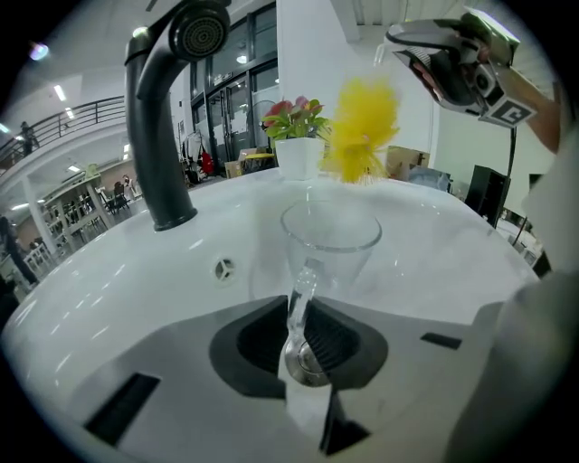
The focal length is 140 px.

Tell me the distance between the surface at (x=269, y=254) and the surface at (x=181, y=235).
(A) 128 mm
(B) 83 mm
B
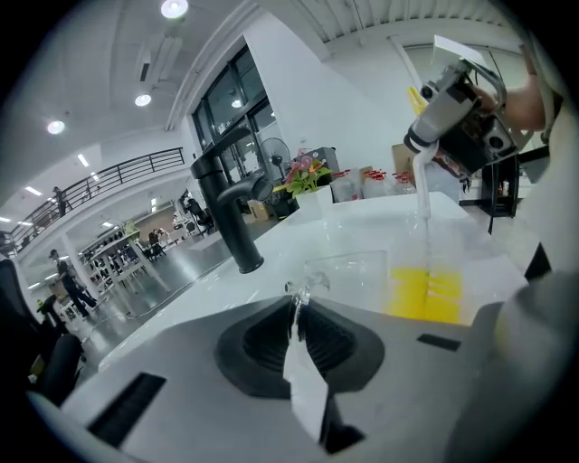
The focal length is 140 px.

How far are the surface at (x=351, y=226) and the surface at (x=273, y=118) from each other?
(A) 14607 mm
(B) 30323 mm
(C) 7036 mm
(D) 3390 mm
D
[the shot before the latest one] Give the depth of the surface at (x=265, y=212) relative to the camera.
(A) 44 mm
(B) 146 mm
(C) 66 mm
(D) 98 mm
B
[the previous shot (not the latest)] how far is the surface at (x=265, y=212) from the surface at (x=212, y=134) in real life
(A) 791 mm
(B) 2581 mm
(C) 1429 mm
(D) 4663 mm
D
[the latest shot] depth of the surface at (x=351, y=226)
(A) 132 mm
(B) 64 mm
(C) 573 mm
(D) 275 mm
D
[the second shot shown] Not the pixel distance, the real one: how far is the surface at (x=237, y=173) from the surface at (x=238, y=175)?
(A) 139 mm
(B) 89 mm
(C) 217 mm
B
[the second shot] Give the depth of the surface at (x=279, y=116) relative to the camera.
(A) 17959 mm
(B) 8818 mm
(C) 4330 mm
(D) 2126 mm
D
